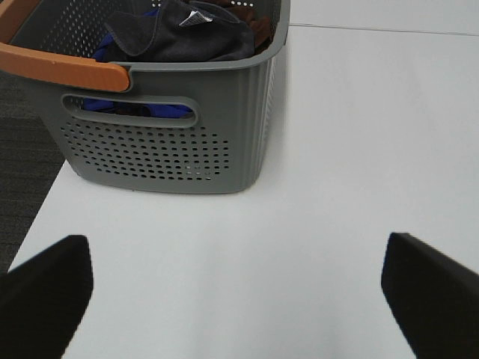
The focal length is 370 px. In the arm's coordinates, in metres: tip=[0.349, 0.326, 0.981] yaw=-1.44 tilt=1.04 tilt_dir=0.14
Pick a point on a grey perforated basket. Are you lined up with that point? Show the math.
Grey perforated basket: pixel (165, 143)
Going straight down, the gripper lands: below the image
Error right in the image ≈ -0.069 m
Error up in the image ≈ 0.192 m
Image right, in the arm's axes = (cos(yaw), sin(yaw)) = (cos(-1.44), sin(-1.44)) = (0.130, -0.991)
Image up, in the arm's axes = (-sin(yaw), cos(yaw)) = (0.991, 0.130)
Move = error right · image right + error up · image up = -0.069 · (0.130, -0.991) + 0.192 · (0.991, 0.130) = (0.181, 0.093) m
Target = tip + move = (0.349, 0.326) + (0.181, 0.093) = (0.530, 0.419) m
Distance to move = √(0.181² + 0.093²) = 0.203 m
Lined up (within 0.02 m)? 0.203 ≥ 0.02, so no
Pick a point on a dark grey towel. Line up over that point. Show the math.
Dark grey towel: pixel (180, 38)
Going straight down, the gripper lands: below the image
Error right in the image ≈ -0.065 m
Error up in the image ≈ 0.340 m
Image right, in the arm's axes = (cos(yaw), sin(yaw)) = (cos(-1.44), sin(-1.44)) = (0.130, -0.991)
Image up, in the arm's axes = (-sin(yaw), cos(yaw)) = (0.991, 0.130)
Move = error right · image right + error up · image up = -0.065 · (0.130, -0.991) + 0.340 · (0.991, 0.130) = (0.328, 0.109) m
Target = tip + move = (0.349, 0.326) + (0.328, 0.109) = (0.677, 0.435) m
Distance to move = √(0.328² + 0.109²) = 0.346 m
Lined up already (within 0.02 m)? 0.346 ≥ 0.02, so no
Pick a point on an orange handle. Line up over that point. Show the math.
Orange handle: pixel (63, 66)
Going straight down, the gripper lands: below the image
Error right in the image ≈ -0.134 m
Error up in the image ≈ 0.190 m
Image right, in the arm's axes = (cos(yaw), sin(yaw)) = (cos(-1.44), sin(-1.44)) = (0.130, -0.991)
Image up, in the arm's axes = (-sin(yaw), cos(yaw)) = (0.991, 0.130)
Move = error right · image right + error up · image up = -0.134 · (0.130, -0.991) + 0.190 · (0.991, 0.130) = (0.171, 0.157) m
Target = tip + move = (0.349, 0.326) + (0.171, 0.157) = (0.520, 0.483) m
Distance to move = √(0.171² + 0.157²) = 0.232 m
Lined up already (within 0.02 m)? 0.232 ≥ 0.02, so no
